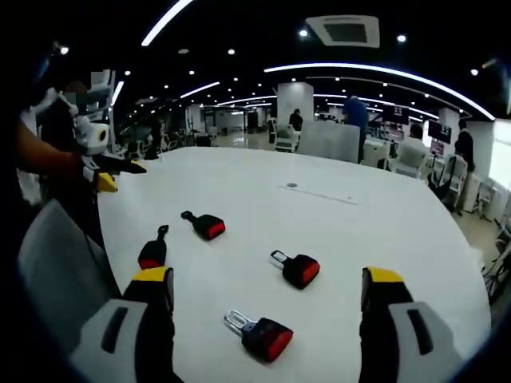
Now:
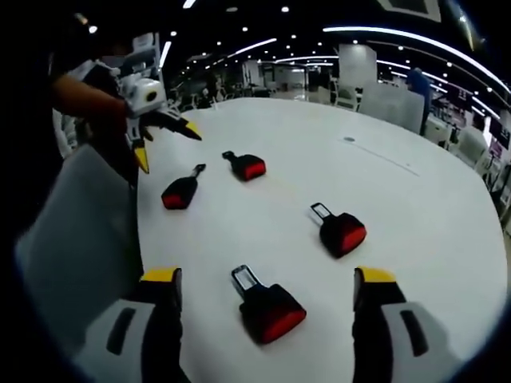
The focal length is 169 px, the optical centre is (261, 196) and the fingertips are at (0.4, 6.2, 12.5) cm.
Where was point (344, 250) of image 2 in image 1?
[305, 282]
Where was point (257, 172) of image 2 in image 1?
[218, 231]
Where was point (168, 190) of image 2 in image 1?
[142, 254]
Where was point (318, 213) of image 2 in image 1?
[277, 259]
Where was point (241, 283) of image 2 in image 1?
[235, 324]
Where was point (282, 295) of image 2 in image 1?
[270, 324]
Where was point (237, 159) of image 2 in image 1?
[197, 220]
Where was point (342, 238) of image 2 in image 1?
[302, 273]
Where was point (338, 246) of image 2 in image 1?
[300, 280]
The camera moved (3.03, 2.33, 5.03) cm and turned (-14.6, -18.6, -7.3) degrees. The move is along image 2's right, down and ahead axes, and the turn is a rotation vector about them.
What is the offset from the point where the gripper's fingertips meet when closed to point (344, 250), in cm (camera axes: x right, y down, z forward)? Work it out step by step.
In image 1: (305, 282)
Lens distortion: too large to triangulate
Depth ≈ 17.1 cm
Right of the camera ≈ 9.6 cm
Down from the camera ≈ 6.3 cm
From the fingertips = (right, down, depth) − fingertips = (9.6, 6.3, 17.1) − (0.4, 6.2, 12.5) = (9.2, 0.1, 4.6) cm
Between the fingers? no
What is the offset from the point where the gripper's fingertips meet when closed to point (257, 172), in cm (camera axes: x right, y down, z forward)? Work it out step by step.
In image 1: (218, 231)
Lens distortion: too large to triangulate
Depth ≈ 32.3 cm
Right of the camera = (x − centre x) × depth ÷ focal length = (257 − 261) × 32.3 ÷ 169 = -0.8 cm
Down from the camera = (y − centre y) × depth ÷ focal length = (172 − 196) × 32.3 ÷ 169 = -4.6 cm
From the fingertips = (right, down, depth) − fingertips = (-0.8, -4.6, 32.3) − (0.4, 6.2, 12.5) = (-1.2, -10.8, 19.8) cm
Between the fingers? no
